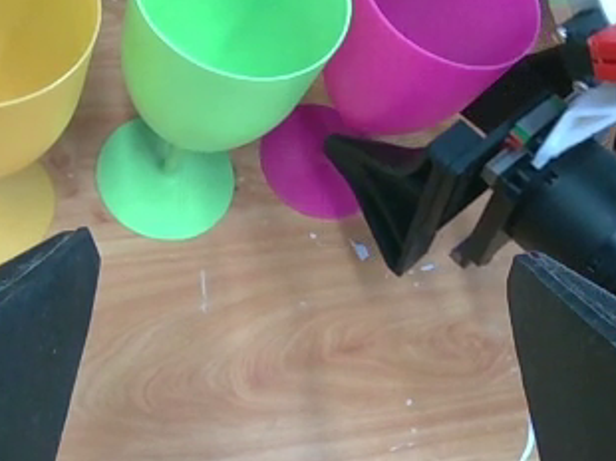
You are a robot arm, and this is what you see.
63 cm: is point (324, 330) farther than that from the camera? (Y/N)

N

Work out which of point (489, 291) and point (54, 314) is closer to the camera.

point (54, 314)

Out of point (587, 414) and point (569, 229), which is closer in?

point (587, 414)

What's the range from the camera to point (575, 88) in cm?

29.2 cm

